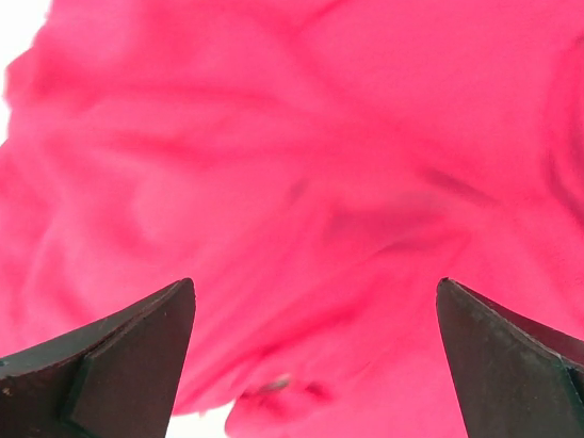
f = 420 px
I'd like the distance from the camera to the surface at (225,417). ~11.2 in
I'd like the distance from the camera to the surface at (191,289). ~5.9 in
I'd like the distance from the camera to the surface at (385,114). ~8.4 in
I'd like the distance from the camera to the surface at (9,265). ~11.2 in
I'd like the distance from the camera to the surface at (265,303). ~10.0 in
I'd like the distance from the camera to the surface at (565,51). ~7.5 in
